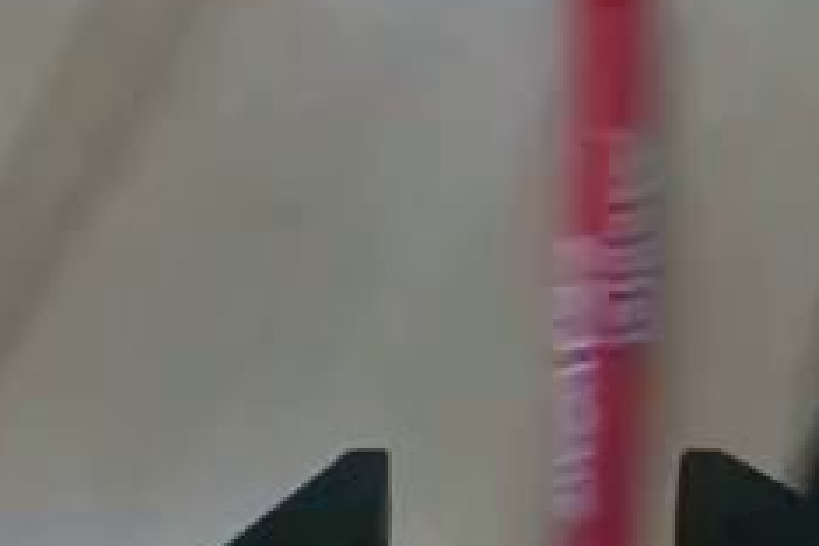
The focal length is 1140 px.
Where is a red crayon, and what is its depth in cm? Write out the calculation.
Location: (607, 201)
Endpoints: (554, 281), (656, 281)
Size in pixels = 656 - 554 = 102 px
Actual size ≈ 1.2 cm
Distance from the camera = focal length · actual size / size in pixels = 1140 · 1.2 / 102 = 13.4 cm
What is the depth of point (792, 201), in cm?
12.9
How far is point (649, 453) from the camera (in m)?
0.132
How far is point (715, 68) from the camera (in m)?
0.125
